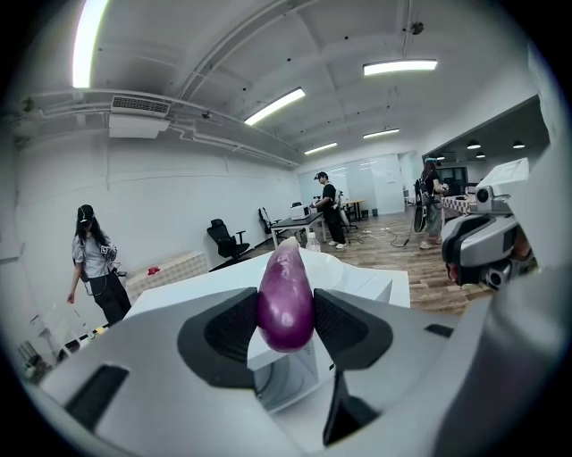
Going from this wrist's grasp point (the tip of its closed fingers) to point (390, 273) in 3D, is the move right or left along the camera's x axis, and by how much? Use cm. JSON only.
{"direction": "right", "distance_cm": 47.6}

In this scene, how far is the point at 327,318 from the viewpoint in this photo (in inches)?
3.06

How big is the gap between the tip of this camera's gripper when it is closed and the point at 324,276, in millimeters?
110

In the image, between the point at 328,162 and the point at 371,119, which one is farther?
the point at 328,162

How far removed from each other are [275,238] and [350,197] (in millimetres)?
4346

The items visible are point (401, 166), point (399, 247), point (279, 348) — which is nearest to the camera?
point (279, 348)

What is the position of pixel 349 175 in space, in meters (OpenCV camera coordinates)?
(2.637, -2.150, 5.215)

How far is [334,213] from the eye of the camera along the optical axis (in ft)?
9.59

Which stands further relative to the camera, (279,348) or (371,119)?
(371,119)

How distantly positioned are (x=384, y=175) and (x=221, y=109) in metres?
5.96

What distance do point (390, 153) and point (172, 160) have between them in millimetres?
6988

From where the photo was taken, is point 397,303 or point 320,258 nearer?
point 320,258

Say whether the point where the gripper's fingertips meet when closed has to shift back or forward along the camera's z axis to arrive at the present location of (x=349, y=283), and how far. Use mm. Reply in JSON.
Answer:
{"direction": "forward", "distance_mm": 77}

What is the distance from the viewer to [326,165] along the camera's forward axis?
549.3 centimetres

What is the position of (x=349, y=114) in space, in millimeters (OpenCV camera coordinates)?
(2142, -3837, 3606)

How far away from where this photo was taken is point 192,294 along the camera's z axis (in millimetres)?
223

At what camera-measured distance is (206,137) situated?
7.020ft

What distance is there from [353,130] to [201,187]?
5.89 metres

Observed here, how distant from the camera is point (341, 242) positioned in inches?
117.66

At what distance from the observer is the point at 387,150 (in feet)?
14.04

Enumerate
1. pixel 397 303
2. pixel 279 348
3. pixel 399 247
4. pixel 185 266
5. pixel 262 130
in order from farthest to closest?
1. pixel 262 130
2. pixel 399 247
3. pixel 185 266
4. pixel 397 303
5. pixel 279 348

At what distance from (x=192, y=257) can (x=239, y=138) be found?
11.107 ft

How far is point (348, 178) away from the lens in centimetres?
526.0

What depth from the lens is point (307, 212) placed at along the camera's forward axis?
9.404 ft

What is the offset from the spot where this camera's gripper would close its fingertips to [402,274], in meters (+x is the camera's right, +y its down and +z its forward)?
(0.523, 0.169, 0.377)

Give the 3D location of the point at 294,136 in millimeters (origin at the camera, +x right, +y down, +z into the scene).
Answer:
(319, -3632, 4842)

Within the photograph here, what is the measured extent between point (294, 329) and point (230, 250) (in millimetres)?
2709
